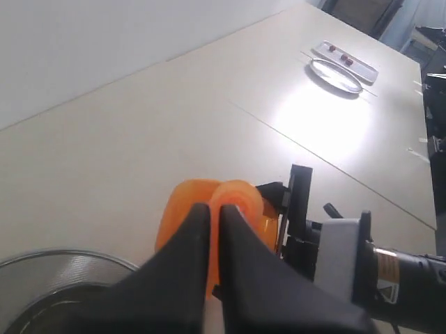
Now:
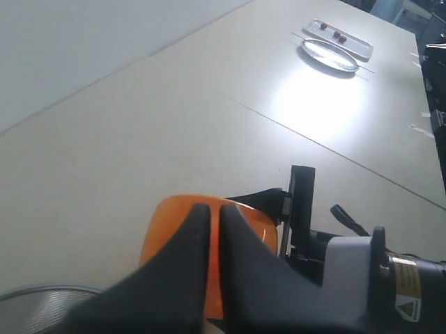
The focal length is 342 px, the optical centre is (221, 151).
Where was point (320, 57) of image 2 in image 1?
[326, 77]
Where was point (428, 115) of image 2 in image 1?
[426, 140]
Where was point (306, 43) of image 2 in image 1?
[314, 63]
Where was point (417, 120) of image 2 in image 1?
[414, 144]
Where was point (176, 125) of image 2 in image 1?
[188, 127]
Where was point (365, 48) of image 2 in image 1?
[370, 72]
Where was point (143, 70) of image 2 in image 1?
[161, 74]
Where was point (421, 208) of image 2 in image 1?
[410, 225]
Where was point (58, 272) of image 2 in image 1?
[75, 245]
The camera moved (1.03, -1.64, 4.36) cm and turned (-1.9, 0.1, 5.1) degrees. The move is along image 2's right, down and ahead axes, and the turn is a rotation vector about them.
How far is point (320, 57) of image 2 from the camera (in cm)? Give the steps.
In image 1: (326, 77)
Lens distortion: small
Without the rotation = (326, 77) rotated by (1.9, -0.1, -5.1) degrees = (319, 56)
Parallax in x = 319 - 320 = -1 px, too small to triangulate
Estimated depth ≈ 99.3 cm
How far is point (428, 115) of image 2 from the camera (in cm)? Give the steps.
In image 1: (426, 140)
Lens distortion: small
Without the rotation = (426, 140) rotated by (1.9, -0.1, -5.1) degrees = (423, 110)
Parallax in x = 423 - 428 = -5 px, too small to triangulate
Estimated depth ≈ 91.0 cm
